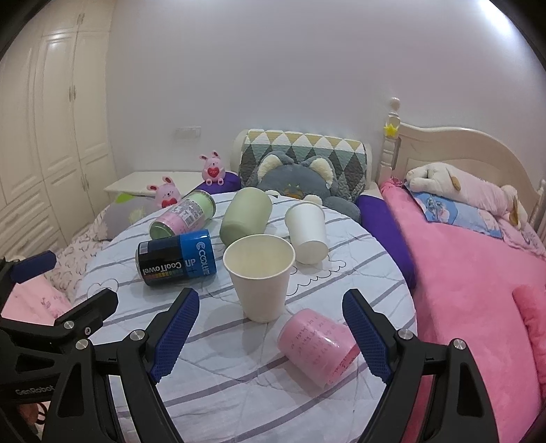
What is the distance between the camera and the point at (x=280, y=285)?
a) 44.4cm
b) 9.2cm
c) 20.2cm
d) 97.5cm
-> c) 20.2cm
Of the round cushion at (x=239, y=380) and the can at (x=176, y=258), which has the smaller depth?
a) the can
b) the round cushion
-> b) the round cushion
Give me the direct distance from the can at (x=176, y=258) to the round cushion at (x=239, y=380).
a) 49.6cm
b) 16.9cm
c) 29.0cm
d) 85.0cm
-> b) 16.9cm
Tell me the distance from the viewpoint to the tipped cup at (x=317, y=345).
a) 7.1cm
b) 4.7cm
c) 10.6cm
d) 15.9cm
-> d) 15.9cm
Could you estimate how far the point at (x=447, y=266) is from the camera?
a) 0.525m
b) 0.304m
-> a) 0.525m
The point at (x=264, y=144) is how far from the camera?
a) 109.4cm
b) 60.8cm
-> a) 109.4cm
